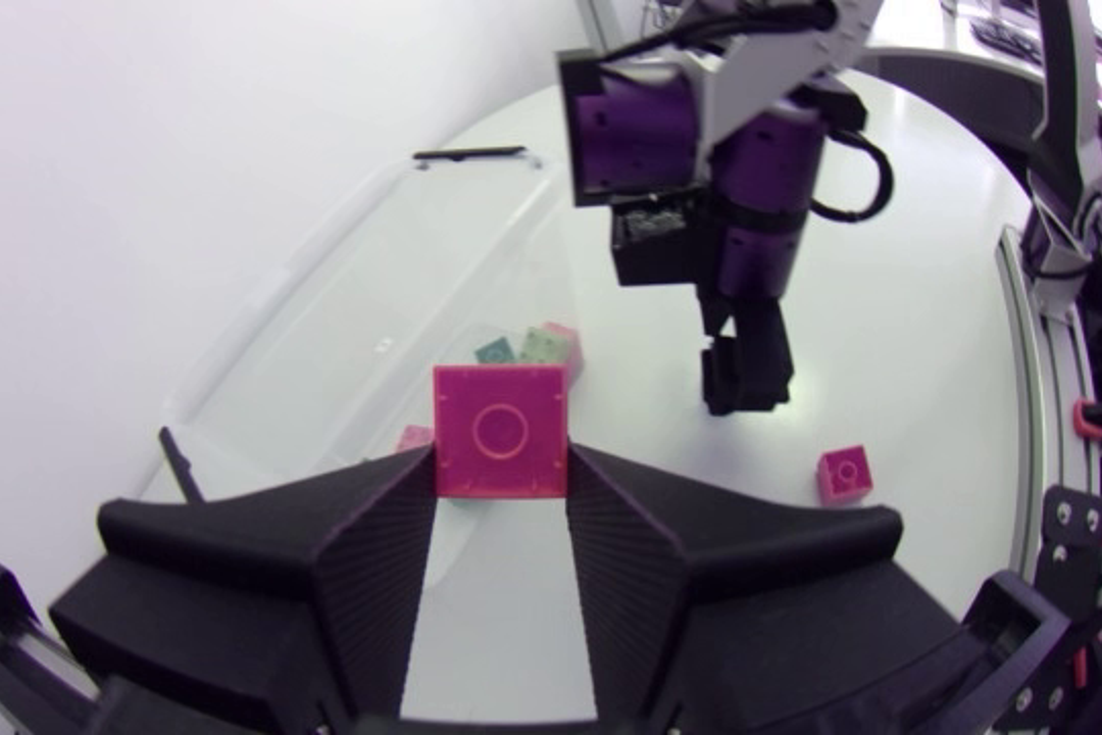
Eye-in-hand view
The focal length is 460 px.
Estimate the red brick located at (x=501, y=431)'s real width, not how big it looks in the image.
3.0 centimetres
